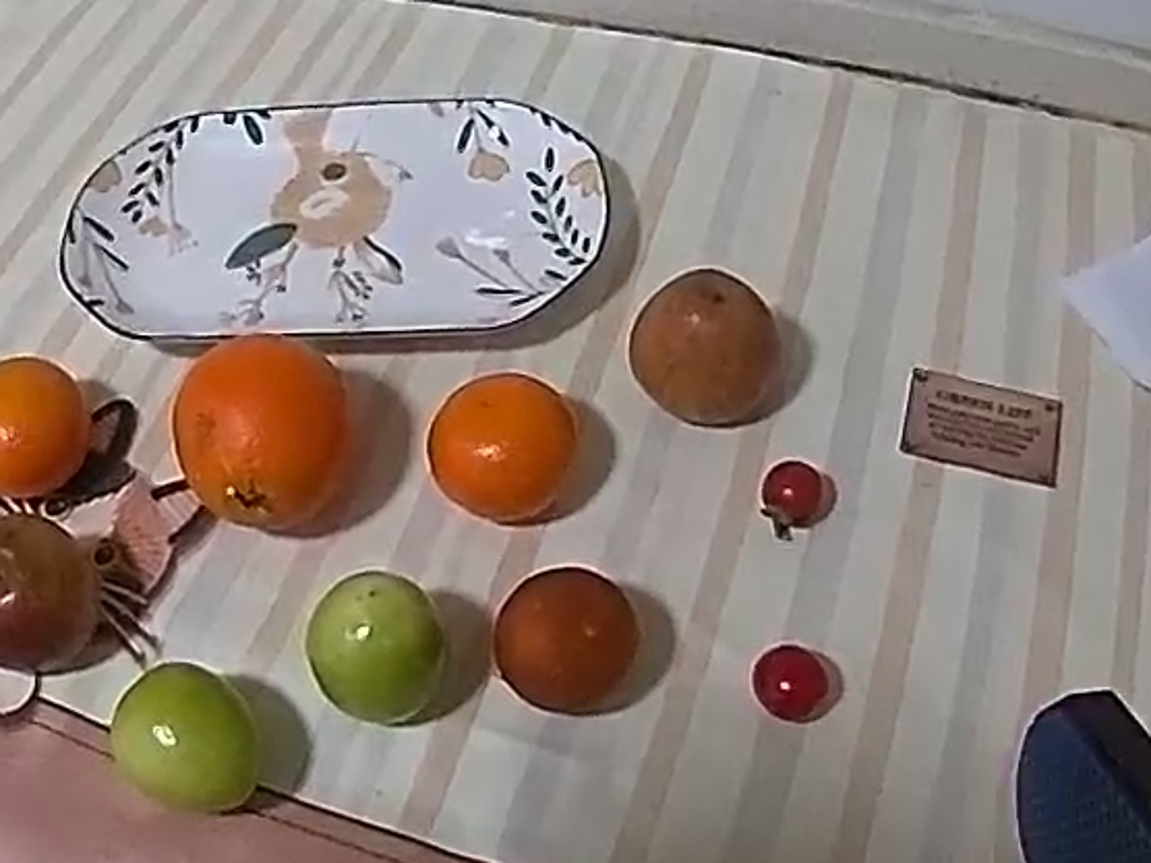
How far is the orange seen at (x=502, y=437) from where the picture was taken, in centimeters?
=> 52 cm
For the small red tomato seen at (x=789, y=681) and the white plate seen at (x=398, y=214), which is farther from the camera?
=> The white plate
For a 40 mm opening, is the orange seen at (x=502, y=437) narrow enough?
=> No
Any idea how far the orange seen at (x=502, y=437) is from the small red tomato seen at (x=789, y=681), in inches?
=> 6 in
